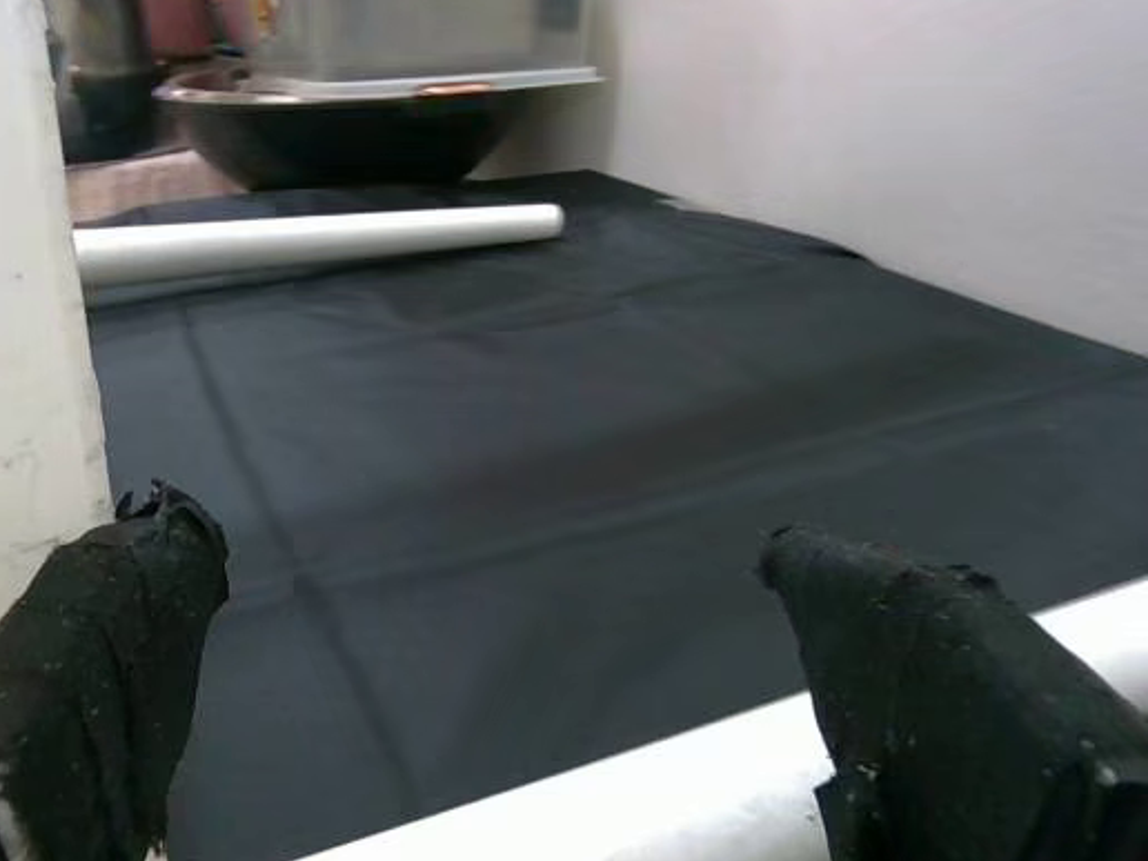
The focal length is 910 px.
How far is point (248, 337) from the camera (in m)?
0.511
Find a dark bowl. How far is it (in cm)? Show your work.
Position in the image: (270, 139)
Edges: (180, 123), (491, 148)
Apparent size = √((491 − 180)² + (148 − 123)²) = 312 px
Physical size ≈ 29.6 cm
Depth = focal length × physical size ÷ apparent size = 910 × 29.6 ÷ 312 = 86.3 cm
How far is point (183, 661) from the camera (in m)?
0.088
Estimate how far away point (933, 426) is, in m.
0.404
